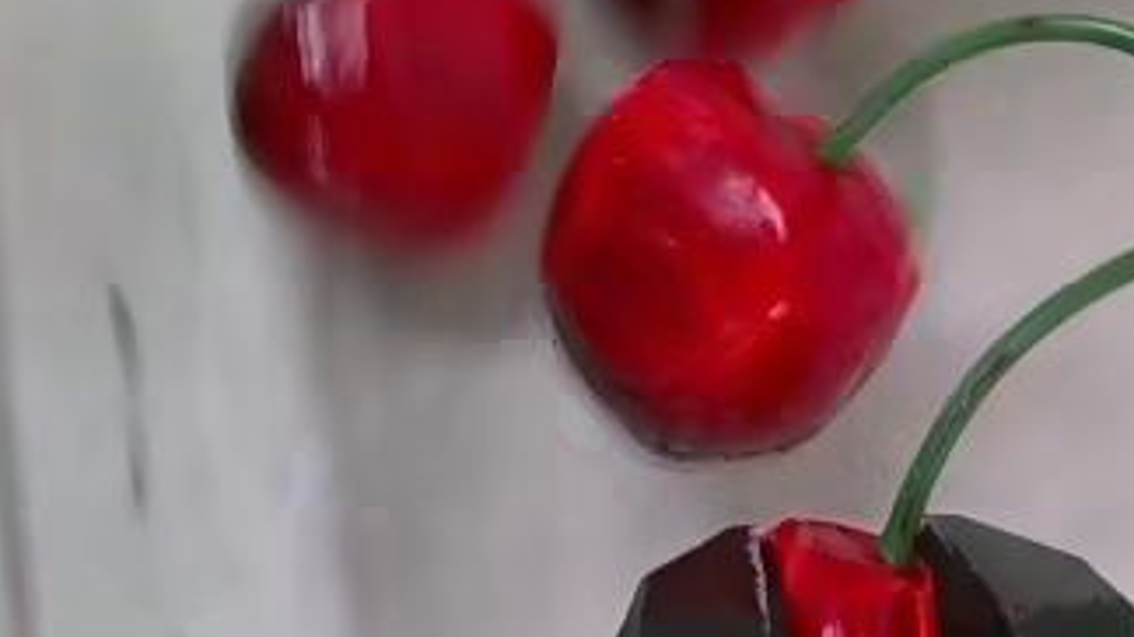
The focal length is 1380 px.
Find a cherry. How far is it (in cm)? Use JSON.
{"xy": [393, 85], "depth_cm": 13.1}
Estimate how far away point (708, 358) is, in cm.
10.9
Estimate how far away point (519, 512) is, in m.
0.154
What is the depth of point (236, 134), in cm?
14.1
